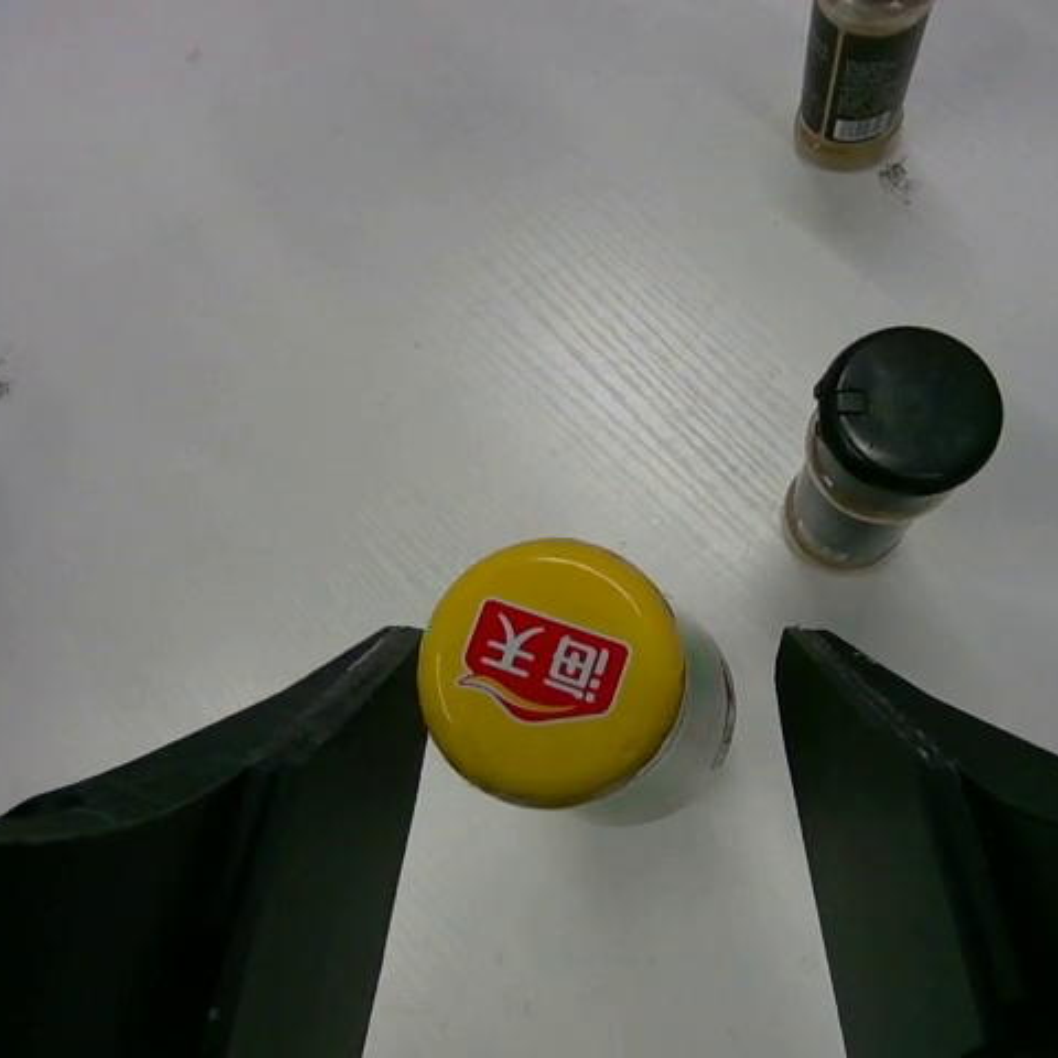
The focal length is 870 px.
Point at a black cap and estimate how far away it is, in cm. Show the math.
Pixel: (909, 397)
Edge pixels: (848, 349), (973, 473)
Size in pixels = sqrt((973 - 848)**2 + (473 - 349)**2) = 176 px
Actual size ~ 3.9 cm
Depth = focal length * actual size / size in pixels = 870 * 3.9 / 176 = 19.3 cm
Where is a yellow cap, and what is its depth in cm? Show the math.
Pixel: (552, 666)
Edge pixels: (419, 673), (684, 673)
Size in pixels = 684 - 419 = 265 px
Actual size ~ 3.3 cm
Depth = focal length * actual size / size in pixels = 870 * 3.3 / 265 = 10.8 cm
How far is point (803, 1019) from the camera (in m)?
0.257
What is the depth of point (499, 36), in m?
0.354
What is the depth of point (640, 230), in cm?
32.6
